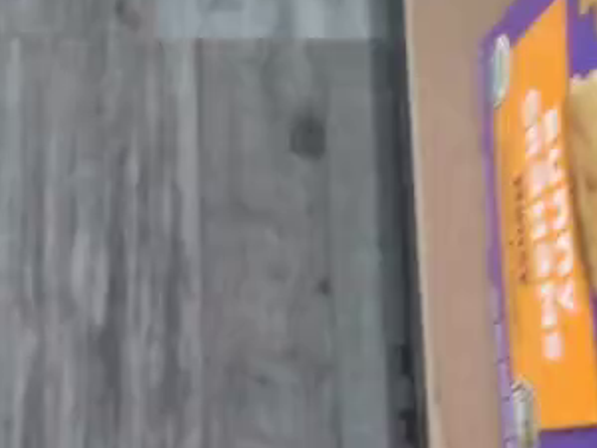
Estimate the distance from the camera to point (466, 90). Reply in plain English.
Approximately 38.5 cm.
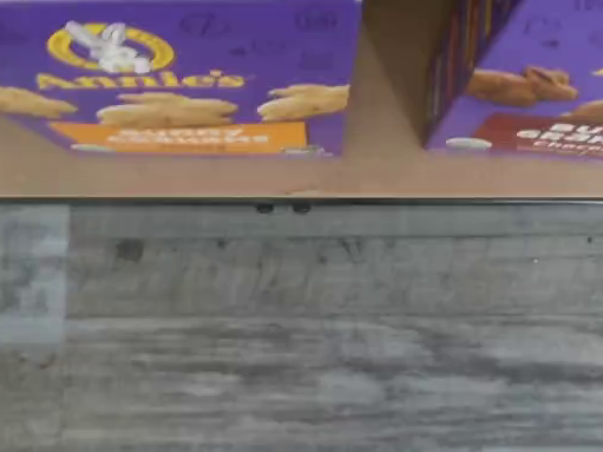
Estimate the distance from the camera to point (567, 148). Reply in plain English.
Approximately 32.7 cm.
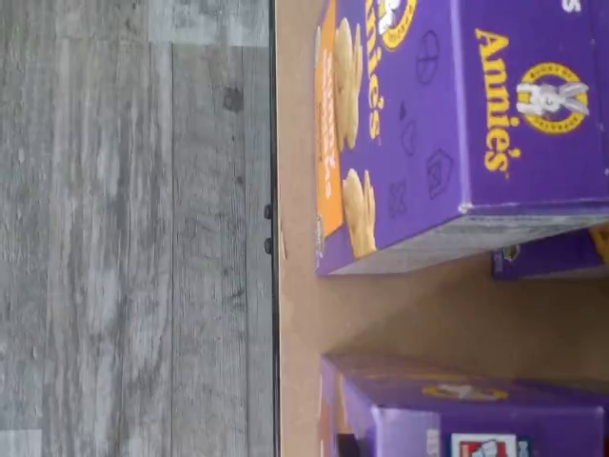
Estimate the distance from the camera to point (435, 278). Reply in plain English.
Approximately 32.2 cm.
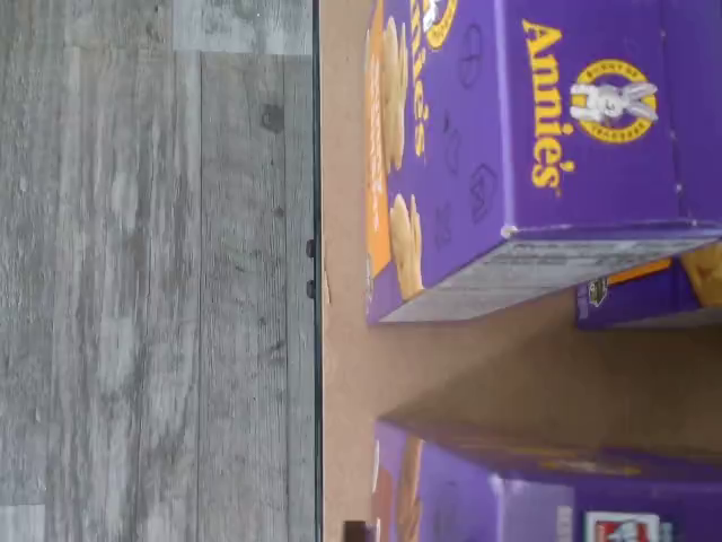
Estimate the distance from the camera to point (252, 291). Reply in plain English.
Approximately 37.9 cm.
